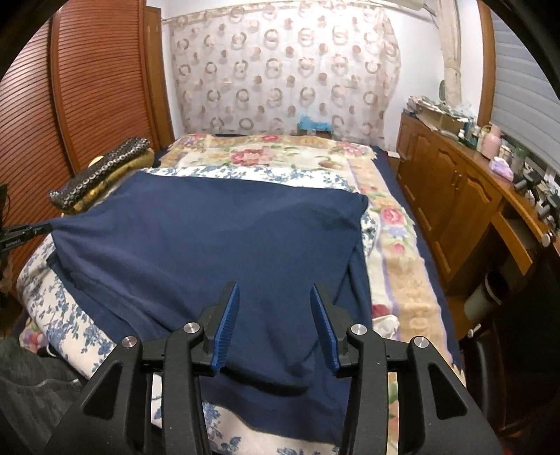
Q: Please tell me the depth of point (x=107, y=303) as seen from the camera. (in centimetres)
A: 19.6
Q: Please report the distance between the lens and point (x=253, y=340). (in centimetres)
A: 17.5
Q: How far is point (x=337, y=268) from where the picture was taken? (in centimetres)
A: 22.1
Q: Compared to point (x=155, y=175), how much farther from the lens is point (x=315, y=151)? (in centimetres)
A: 79.5
